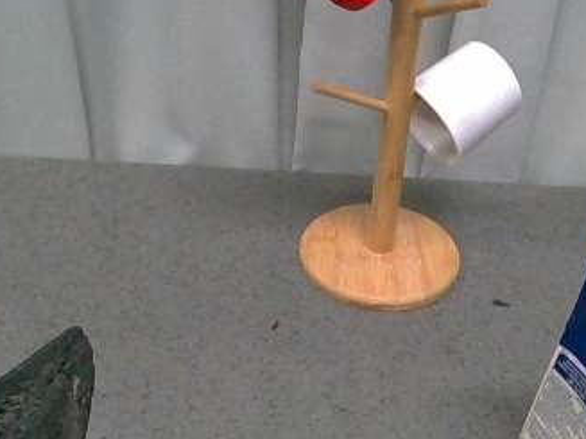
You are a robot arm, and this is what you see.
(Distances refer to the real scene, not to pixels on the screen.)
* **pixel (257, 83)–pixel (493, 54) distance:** 227 millimetres
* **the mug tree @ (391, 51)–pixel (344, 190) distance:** 210 millimetres
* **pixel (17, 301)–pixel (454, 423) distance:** 318 millimetres
